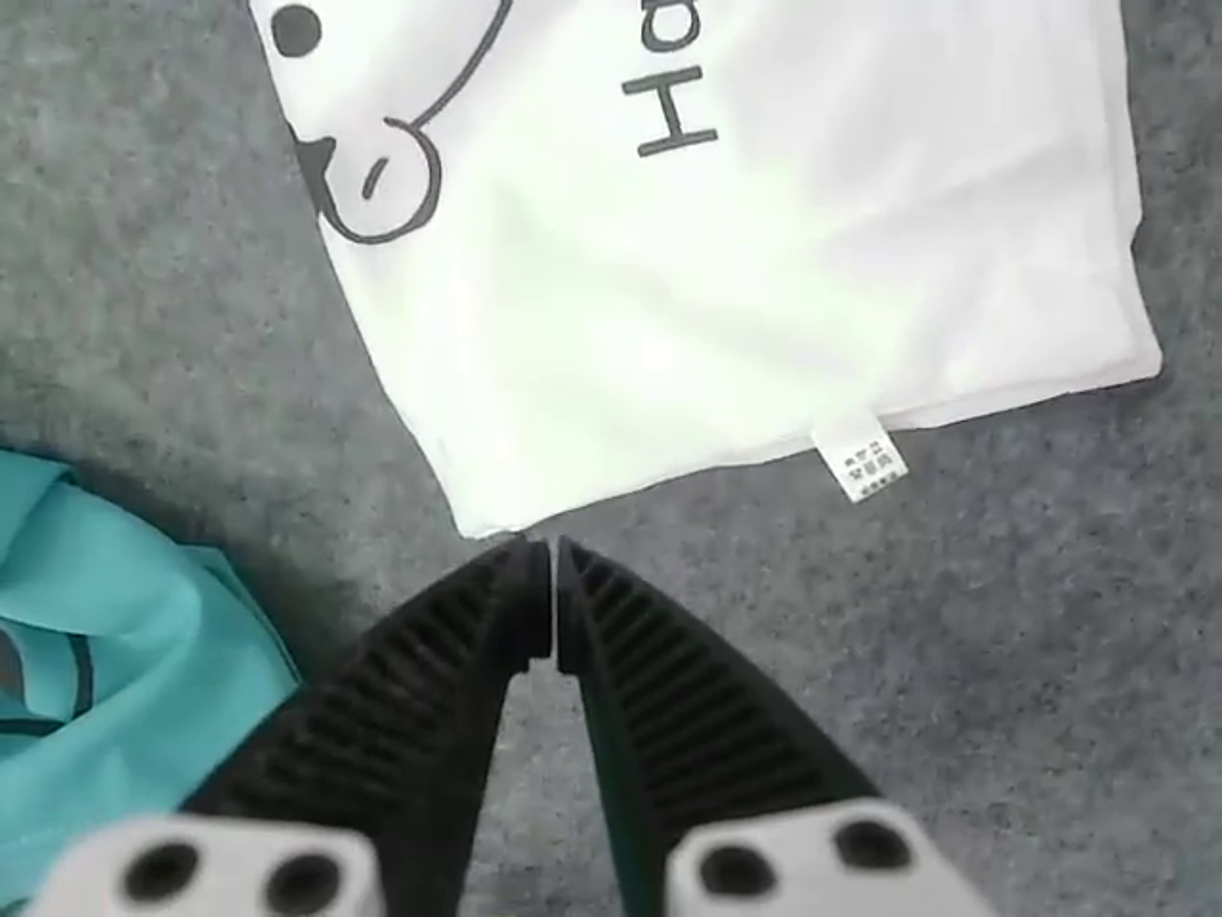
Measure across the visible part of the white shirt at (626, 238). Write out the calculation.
True span ≈ 17.3 cm
Edges: (336, 273), (1136, 178)
Apparent span = √((1136 − 336)² + (273 − 178)²) = 806 px
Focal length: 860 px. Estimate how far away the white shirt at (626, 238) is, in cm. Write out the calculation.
Depth = focal length × true span / apparent span = 860 × 17.3 / 806 = 18.5 cm
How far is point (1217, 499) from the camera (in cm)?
22.3
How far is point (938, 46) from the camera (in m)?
0.176
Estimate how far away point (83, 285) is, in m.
0.214
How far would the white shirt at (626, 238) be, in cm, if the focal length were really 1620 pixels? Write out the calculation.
Depth = focal length × true span / apparent span = 1620 × 17.3 / 806 = 34.8 cm
